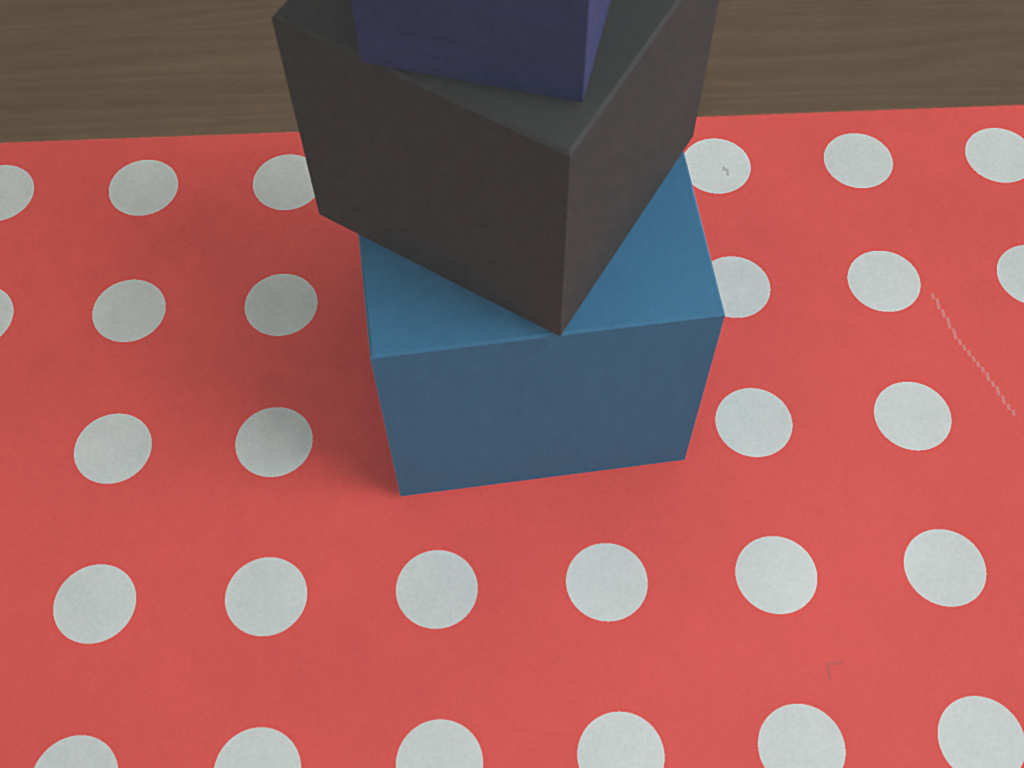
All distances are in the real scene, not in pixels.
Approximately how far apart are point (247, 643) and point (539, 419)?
6.7cm

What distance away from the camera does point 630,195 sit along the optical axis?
0.19 meters

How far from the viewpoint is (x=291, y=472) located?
24.3cm

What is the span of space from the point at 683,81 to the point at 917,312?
0.320ft

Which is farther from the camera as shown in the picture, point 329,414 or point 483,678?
point 329,414

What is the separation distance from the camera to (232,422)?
0.25 metres

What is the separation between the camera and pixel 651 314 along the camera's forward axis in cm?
19.5

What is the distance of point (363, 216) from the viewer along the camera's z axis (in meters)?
0.20

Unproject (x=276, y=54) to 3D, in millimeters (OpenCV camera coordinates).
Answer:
(-245, -343, 1307)

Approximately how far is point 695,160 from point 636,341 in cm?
9.2

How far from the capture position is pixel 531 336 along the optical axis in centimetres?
19.3

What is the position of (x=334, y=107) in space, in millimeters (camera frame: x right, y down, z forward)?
(-25, -38, 174)

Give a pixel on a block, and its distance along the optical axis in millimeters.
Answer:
(497, 153), 161 millimeters

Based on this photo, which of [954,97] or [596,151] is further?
[954,97]

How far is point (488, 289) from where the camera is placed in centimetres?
19.2

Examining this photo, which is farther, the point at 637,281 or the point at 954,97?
the point at 954,97

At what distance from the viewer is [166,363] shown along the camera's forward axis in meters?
0.25

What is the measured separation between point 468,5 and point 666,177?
0.226 feet
